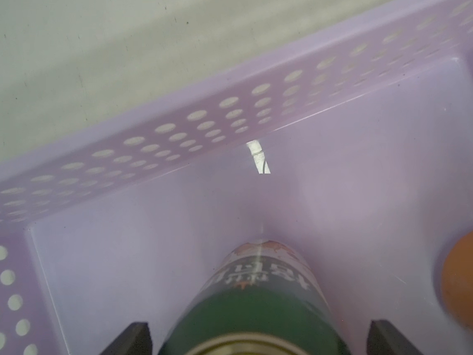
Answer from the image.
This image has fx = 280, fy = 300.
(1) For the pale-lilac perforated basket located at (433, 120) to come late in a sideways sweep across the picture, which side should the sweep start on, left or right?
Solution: left
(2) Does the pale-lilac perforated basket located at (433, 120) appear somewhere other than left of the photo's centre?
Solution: yes
